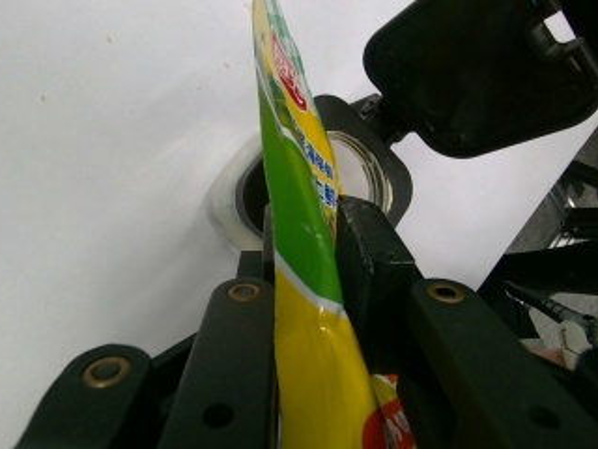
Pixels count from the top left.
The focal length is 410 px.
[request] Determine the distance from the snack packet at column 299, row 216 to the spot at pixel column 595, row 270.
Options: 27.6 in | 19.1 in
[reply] 19.1 in
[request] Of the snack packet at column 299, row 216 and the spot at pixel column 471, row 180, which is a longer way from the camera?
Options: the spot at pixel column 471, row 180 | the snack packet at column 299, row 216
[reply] the spot at pixel column 471, row 180
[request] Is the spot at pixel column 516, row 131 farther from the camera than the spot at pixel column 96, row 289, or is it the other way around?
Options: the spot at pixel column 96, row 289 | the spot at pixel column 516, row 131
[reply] the spot at pixel column 96, row 289
